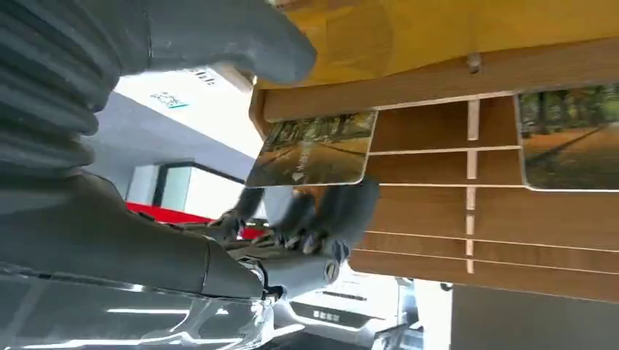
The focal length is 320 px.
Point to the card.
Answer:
(314, 150)

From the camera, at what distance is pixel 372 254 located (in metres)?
0.244

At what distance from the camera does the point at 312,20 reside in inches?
6.07

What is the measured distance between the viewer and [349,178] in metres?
0.117

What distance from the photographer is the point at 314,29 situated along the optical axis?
6.08 inches

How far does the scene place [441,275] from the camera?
0.226 metres

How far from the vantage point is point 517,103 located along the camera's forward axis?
10.9 centimetres
